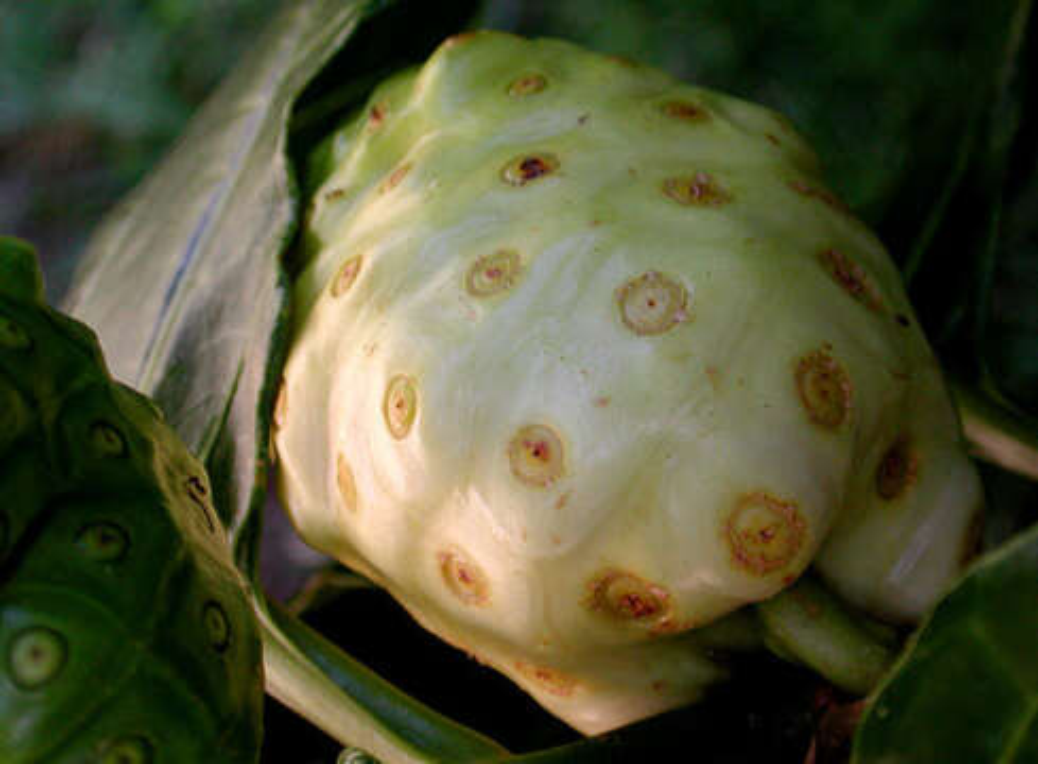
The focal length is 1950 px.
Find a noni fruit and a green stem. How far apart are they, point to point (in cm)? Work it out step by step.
Noni fruit: pixel (606, 376), depth ≈ 17.9 cm
Green stem: pixel (824, 637), depth ≈ 19.2 cm
Offset in the image plane ≈ 3.4 cm
Depth offset = 19.2 − 17.9 = 1.3 cm
Straight-line distance = √(offset in the image plane² + depth offset²) = √(3.4² + 1.3²) = 3.6 cm
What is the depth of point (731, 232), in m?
0.186
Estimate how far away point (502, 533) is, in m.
0.183
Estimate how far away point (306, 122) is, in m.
0.237
